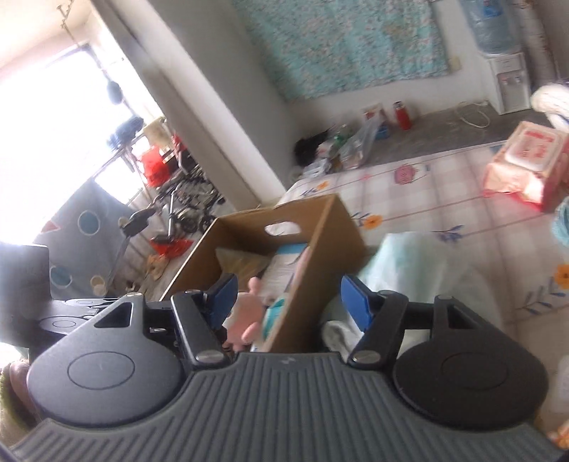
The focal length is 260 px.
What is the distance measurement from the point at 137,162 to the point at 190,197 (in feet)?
2.90

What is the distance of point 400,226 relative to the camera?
0.43 metres

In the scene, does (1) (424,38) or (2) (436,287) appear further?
(1) (424,38)

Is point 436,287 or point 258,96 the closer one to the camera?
point 436,287

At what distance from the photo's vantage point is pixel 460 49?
45.55 inches

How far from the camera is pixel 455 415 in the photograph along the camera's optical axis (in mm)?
34

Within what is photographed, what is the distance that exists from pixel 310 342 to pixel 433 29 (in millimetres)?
1776

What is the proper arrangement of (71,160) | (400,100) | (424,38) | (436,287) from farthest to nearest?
(71,160) → (400,100) → (424,38) → (436,287)

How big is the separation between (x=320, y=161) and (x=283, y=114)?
47.4 cm

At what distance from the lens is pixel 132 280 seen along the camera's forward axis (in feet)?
6.90

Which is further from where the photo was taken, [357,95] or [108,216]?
[108,216]

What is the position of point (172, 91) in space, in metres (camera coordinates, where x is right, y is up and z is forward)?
(-0.756, 0.824, 1.475)

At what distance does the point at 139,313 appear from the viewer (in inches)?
2.79

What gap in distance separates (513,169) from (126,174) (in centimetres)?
282.7

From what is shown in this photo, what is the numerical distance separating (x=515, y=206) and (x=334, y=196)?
0.30 m

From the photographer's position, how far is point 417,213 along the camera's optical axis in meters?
0.43

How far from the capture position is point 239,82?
1572 millimetres

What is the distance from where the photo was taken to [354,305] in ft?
0.34

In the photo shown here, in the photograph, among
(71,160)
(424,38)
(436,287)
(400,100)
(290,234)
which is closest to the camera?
(436,287)

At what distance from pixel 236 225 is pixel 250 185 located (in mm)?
1374

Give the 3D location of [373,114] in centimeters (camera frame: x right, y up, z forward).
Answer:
(59.3, 73.1, 171.6)

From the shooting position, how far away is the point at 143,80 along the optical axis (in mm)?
1330

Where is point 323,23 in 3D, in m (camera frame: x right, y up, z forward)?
(0.224, 1.267, 1.388)
